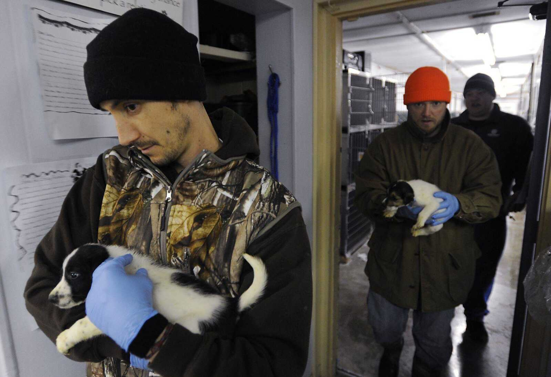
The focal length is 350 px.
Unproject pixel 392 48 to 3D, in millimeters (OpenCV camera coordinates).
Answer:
(1973, -2359, 5902)

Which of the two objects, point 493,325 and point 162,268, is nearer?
point 162,268

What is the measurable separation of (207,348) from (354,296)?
2820 mm

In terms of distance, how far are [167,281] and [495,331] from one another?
9.14 ft

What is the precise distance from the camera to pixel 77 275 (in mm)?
774

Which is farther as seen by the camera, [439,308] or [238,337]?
[439,308]

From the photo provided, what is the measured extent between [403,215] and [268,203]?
1150 millimetres

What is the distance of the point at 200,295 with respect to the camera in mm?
779

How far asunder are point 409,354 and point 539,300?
4.51 feet

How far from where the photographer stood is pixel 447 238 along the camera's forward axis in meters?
1.73

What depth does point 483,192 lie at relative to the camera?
5.51 feet

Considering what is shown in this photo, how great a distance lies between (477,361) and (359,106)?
2.62m

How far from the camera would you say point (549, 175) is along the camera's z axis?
145 cm

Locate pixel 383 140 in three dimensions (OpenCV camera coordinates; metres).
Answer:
(0.59, -0.26, 1.91)

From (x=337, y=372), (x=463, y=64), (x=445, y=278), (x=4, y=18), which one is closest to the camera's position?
(x=4, y=18)

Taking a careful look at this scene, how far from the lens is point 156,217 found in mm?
865

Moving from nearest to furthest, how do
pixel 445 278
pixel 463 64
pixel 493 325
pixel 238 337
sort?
pixel 238 337
pixel 445 278
pixel 493 325
pixel 463 64

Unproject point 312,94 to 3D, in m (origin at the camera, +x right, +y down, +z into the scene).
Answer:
(0.19, -0.49, 1.82)

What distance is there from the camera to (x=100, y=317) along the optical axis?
690 mm

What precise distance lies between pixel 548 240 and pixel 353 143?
101 inches

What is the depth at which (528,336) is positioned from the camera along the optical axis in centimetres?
159

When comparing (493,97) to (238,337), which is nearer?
(238,337)

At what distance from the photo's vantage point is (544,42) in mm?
1455
